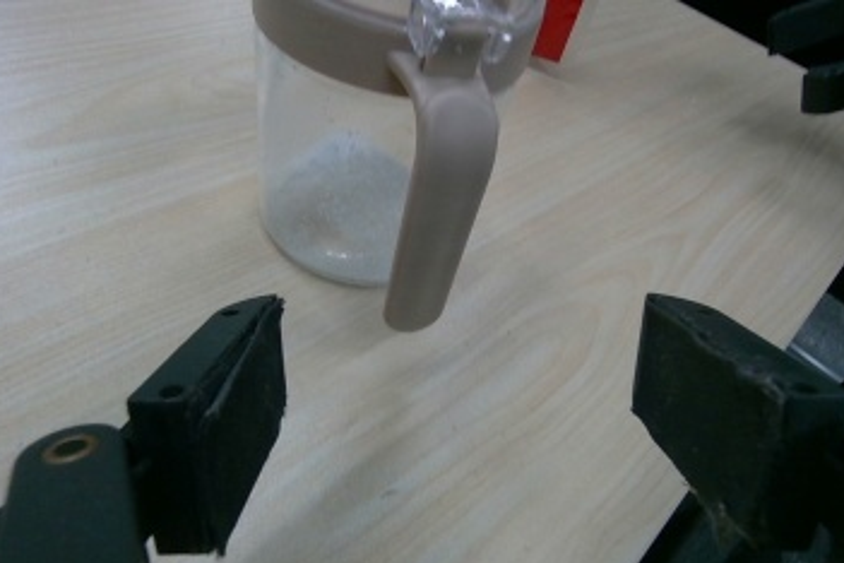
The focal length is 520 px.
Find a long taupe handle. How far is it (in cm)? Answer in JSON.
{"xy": [453, 107], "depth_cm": 11.0}
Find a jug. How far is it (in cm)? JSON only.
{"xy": [373, 181], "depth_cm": 15.5}
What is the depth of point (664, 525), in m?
0.156
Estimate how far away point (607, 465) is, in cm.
16.4
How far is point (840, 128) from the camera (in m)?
0.366
